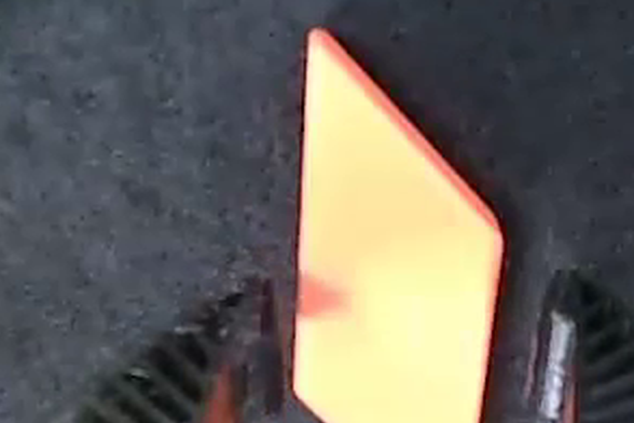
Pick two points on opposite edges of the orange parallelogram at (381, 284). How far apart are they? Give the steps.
Actual size: about 2.6 cm
Edges: (298, 280), (498, 290)
Size in the image = sqrt((498 - 298)^2 + (290 - 280)^2) = 200 px
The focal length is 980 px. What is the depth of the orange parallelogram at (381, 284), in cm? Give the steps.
Distance from the camera = focal length * actual size / size in the image = 980 * 2.6 / 200 = 12.7 cm
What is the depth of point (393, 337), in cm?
13.2
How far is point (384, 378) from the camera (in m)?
0.14
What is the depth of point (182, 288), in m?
0.14
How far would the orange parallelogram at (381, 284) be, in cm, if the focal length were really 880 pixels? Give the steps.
Distance from the camera = focal length * actual size / size in the image = 880 * 2.6 / 200 = 11.4 cm
